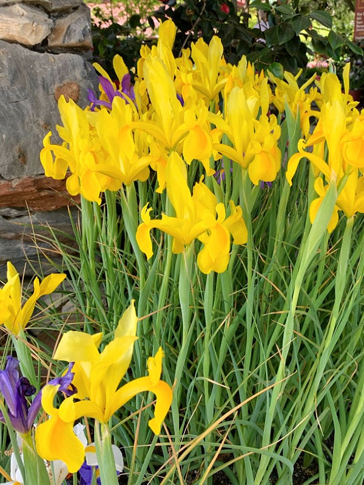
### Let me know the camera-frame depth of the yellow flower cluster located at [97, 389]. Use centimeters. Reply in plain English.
The yellow flower cluster located at [97, 389] is at a depth of 54.3 cm.

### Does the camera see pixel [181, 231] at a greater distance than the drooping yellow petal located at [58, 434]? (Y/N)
Y

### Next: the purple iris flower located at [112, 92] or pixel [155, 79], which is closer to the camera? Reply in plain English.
Of the purple iris flower located at [112, 92] and pixel [155, 79], the shallower in depth is pixel [155, 79].

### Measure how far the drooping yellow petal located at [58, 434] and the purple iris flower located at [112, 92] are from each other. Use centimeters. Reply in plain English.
Measured point to point, the drooping yellow petal located at [58, 434] and the purple iris flower located at [112, 92] are 65.6 cm apart.

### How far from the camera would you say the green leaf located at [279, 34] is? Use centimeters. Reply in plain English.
In this image, the depth of the green leaf located at [279, 34] is roughly 139.8 cm.

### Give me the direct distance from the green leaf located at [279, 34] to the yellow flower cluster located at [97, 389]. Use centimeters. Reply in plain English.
A straight line from the green leaf located at [279, 34] to the yellow flower cluster located at [97, 389] would be 102.1 cm long.

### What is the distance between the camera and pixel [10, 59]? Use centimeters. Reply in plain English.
The distance between the lens and pixel [10, 59] is 114.7 cm.

